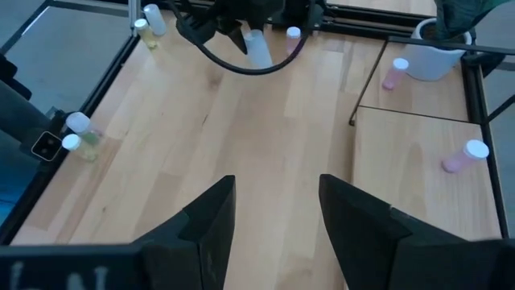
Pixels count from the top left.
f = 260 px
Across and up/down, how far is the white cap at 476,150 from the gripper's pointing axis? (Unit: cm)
right by 27.9 centimeters, down by 7.3 centimeters
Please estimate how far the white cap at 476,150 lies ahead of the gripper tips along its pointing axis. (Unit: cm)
21.6 centimeters
